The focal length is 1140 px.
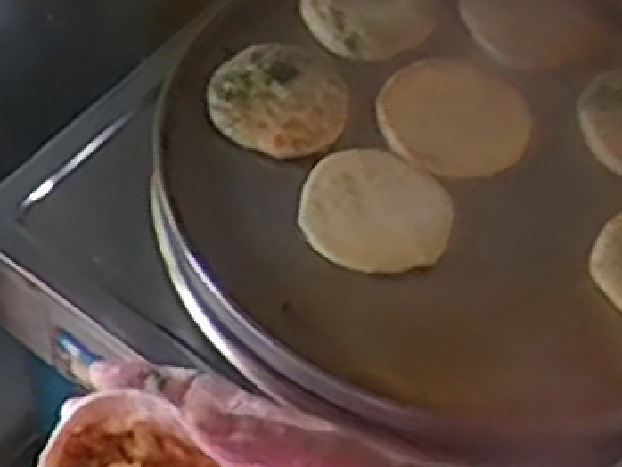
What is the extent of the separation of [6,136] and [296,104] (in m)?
0.276

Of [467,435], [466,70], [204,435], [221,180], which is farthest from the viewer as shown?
[466,70]

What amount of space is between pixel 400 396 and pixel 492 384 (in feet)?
0.255

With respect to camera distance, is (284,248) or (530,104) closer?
(284,248)

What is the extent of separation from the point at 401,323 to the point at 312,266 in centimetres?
8.5

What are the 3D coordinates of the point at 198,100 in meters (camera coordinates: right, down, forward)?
(-0.100, -0.118, 1.006)

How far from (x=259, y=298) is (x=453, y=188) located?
21.8 centimetres

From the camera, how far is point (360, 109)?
40.17 inches

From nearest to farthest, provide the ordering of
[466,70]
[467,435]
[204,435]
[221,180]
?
[204,435] → [467,435] → [221,180] → [466,70]

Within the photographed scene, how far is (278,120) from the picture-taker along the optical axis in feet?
3.266

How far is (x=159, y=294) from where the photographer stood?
0.956 meters

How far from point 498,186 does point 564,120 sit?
10.6 cm

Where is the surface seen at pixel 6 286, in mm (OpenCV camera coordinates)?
(-269, 47, 991)

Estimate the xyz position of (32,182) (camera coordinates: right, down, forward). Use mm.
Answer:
(-242, -44, 977)

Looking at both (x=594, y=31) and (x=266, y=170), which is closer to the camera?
(x=266, y=170)

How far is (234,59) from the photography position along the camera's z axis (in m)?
1.022

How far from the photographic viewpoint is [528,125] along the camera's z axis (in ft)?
3.393

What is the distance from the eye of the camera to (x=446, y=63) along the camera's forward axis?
1058 mm

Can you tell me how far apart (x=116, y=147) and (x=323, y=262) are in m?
0.218

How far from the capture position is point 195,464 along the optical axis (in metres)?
0.470

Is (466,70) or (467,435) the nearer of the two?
(467,435)

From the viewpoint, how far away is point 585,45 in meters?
1.088

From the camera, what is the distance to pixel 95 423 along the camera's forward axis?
466 millimetres
